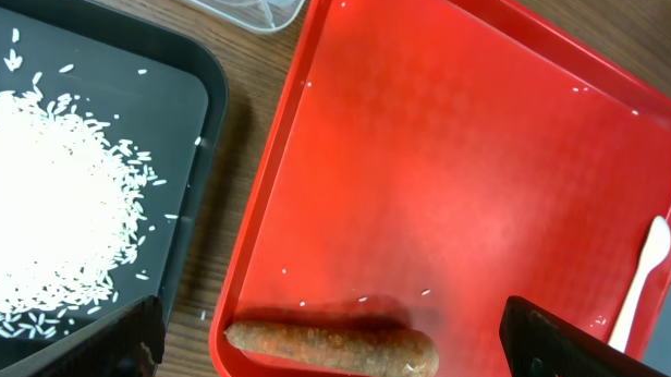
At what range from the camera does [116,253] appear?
19.7 cm

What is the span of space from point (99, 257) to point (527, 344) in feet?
0.686

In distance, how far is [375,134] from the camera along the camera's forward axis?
23.7 centimetres

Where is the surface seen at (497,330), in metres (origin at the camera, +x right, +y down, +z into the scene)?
(0.138, 0.121, 0.299)

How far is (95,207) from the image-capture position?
19.0 cm

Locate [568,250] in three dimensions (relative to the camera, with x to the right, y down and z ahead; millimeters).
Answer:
(206, 54, 310)

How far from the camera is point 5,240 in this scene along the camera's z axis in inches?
7.11

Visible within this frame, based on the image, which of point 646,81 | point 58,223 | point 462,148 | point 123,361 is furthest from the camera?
point 646,81

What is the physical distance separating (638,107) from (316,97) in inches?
11.45

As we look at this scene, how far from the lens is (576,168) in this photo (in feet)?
0.980

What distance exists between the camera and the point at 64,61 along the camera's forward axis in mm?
176

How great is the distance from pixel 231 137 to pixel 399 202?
121 millimetres

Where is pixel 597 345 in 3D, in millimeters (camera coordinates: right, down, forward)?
(49, 30, 66)

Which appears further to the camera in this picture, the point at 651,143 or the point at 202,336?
the point at 651,143

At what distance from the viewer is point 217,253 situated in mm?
218

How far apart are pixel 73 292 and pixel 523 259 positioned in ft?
1.051

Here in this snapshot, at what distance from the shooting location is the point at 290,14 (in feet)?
0.661

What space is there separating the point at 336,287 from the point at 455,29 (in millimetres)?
197

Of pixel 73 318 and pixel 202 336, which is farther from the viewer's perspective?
pixel 202 336

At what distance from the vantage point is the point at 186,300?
21.6cm

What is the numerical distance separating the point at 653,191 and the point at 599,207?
69 millimetres

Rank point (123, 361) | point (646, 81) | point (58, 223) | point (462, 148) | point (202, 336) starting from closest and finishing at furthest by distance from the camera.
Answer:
point (123, 361) → point (58, 223) → point (202, 336) → point (462, 148) → point (646, 81)

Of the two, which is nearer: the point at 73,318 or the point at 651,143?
the point at 73,318
